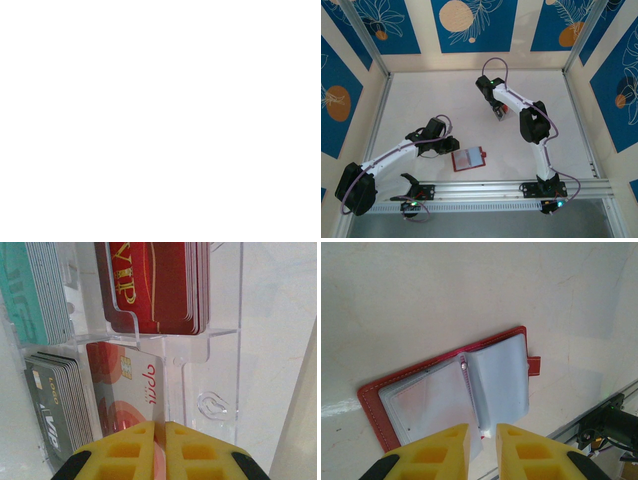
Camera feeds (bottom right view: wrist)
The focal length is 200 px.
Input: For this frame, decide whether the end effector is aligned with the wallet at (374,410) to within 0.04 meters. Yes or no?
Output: no
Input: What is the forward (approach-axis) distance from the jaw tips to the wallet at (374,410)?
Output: around 34 millimeters
